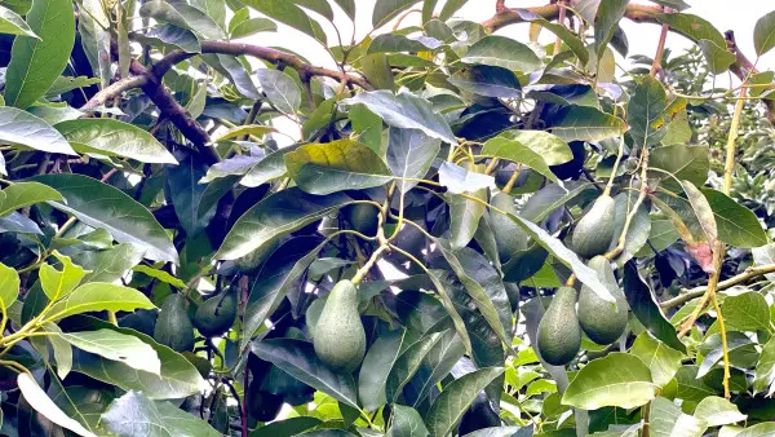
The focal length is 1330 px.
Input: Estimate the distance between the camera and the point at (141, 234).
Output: approx. 151 centimetres
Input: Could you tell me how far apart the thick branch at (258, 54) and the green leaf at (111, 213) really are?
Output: approx. 36 centimetres
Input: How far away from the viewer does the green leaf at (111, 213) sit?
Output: approx. 151 centimetres
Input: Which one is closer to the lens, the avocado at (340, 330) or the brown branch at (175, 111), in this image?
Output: the avocado
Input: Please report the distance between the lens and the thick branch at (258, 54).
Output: approx. 177 centimetres
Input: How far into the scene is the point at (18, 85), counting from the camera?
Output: approx. 150 centimetres
